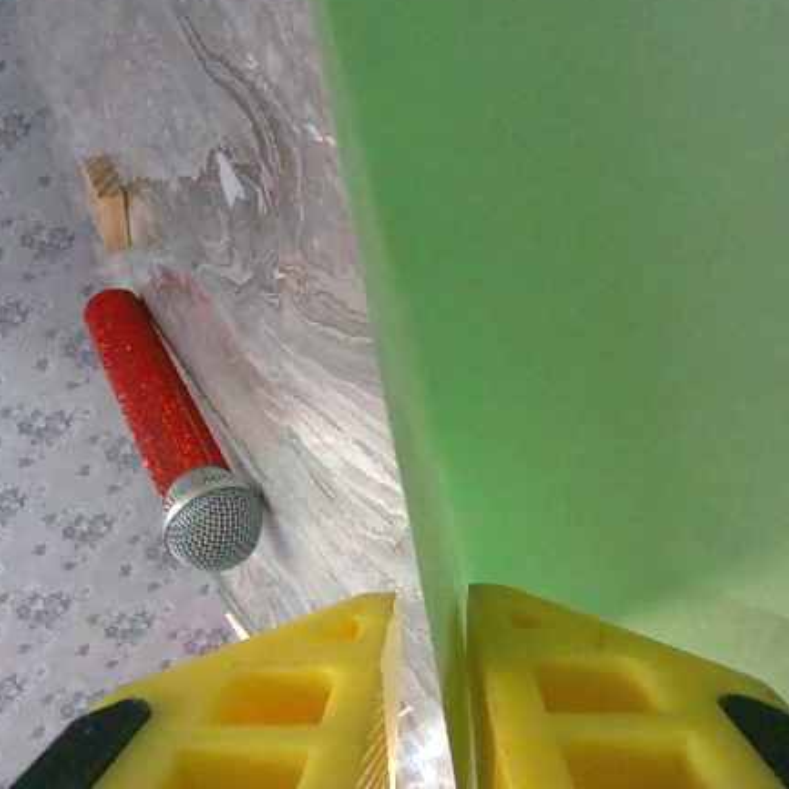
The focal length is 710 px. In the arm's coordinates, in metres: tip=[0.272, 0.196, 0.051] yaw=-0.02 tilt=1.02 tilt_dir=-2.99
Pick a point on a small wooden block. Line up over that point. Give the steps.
Small wooden block: pixel (110, 214)
Going straight down, the gripper lands at: (630, 512)
Offset right in the picture ~ -0.381 m
Offset up in the picture ~ -0.078 m, after correcting for the viewing angle (in raw pixels, the point is above the landing spot)
Picture right, in the arm's axes = (cos(yaw), sin(yaw)) = (cos(-0.02), sin(-0.02)) = (1.000, -0.020)
Picture up, in the arm's axes = (-sin(yaw), cos(yaw)) = (0.020, 1.000)
Move = offset right * picture right + offset up * picture up = -0.381 * (1.000, -0.020) + (-0.078) * (0.020, 1.000) = (-0.383, -0.070) m
Goal = tip + move = (0.272, 0.196) + (-0.383, -0.070) = (-0.111, 0.126) m
Length of the move = sqrt((-0.383)**2 + (-0.070)**2) = 0.389 m
Lined up to begin with (within 0.02 m)? 0.389 >= 0.02, so no
